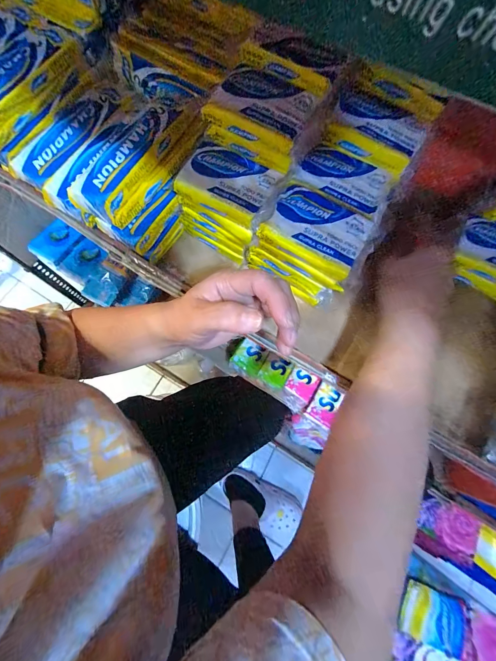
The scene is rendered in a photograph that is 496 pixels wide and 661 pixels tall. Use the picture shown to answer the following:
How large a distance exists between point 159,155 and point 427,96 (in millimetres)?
250

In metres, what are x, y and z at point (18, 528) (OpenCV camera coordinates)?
(-0.147, 0.120, 0.196)

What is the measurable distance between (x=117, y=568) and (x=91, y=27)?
1.560 ft

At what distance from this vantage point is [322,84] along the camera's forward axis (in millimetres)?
227

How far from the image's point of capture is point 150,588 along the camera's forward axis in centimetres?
23.9

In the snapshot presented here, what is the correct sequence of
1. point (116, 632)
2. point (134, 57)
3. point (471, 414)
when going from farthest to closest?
point (471, 414), point (134, 57), point (116, 632)

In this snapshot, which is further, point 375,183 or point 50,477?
point 375,183

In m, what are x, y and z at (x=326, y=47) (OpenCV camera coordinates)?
(0.061, -0.228, 0.207)

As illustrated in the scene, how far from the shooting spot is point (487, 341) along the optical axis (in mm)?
356

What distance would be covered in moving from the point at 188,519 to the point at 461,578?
808mm

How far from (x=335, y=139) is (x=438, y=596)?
3.598 feet

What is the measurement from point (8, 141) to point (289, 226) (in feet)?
0.954

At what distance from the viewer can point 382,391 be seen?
0.918 ft

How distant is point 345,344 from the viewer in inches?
13.42

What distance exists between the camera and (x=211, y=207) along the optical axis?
25.9cm

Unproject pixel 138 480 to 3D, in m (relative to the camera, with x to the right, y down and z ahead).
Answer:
(-0.103, 0.129, 0.287)

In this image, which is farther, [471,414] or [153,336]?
[471,414]

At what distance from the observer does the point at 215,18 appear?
25.3cm

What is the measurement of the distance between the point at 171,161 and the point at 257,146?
0.083 meters

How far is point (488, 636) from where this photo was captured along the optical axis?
0.921 metres

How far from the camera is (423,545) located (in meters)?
0.785

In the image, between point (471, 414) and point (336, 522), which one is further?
point (471, 414)

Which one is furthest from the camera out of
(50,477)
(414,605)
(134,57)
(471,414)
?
(414,605)
